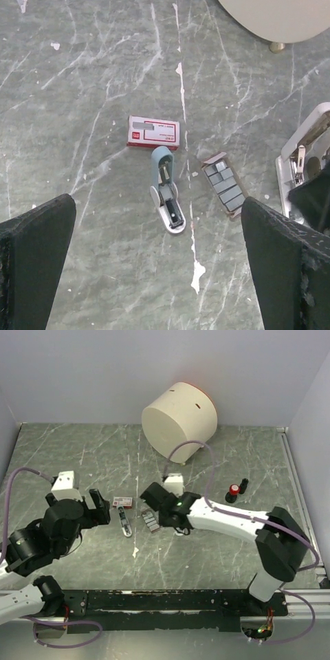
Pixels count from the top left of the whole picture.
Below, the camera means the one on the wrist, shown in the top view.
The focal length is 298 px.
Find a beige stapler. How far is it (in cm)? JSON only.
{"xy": [306, 148], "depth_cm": 41.3}
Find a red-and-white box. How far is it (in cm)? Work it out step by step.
Position in the image: (153, 131)
Edges: (128, 130), (179, 135)
Apparent size = √((179 − 128)² + (135 − 130)²) = 51 px
Actual size ≈ 6.8 cm
Distance from the camera = focal length × actual size ÷ apparent size = 298 × 6.8 ÷ 51 = 39.7 cm
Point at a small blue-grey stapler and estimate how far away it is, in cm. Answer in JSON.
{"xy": [165, 198], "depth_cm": 36.9}
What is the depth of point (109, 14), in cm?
44.5
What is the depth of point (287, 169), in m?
0.426
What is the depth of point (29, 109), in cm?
37.2
